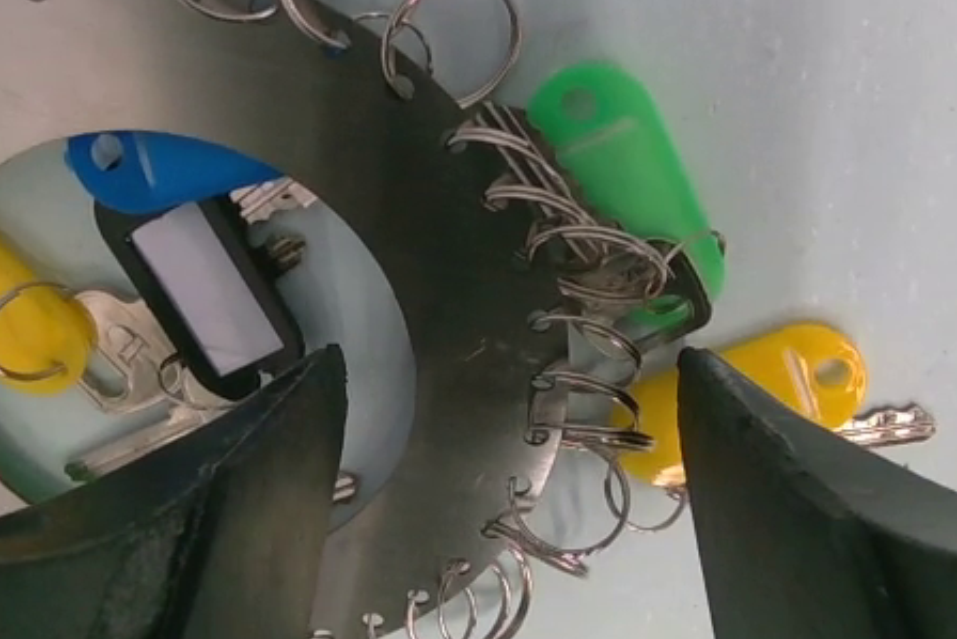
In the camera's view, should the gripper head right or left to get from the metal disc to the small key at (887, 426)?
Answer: Right
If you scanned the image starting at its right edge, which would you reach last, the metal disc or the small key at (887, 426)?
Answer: The metal disc
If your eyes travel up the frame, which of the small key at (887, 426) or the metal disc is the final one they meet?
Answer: The metal disc
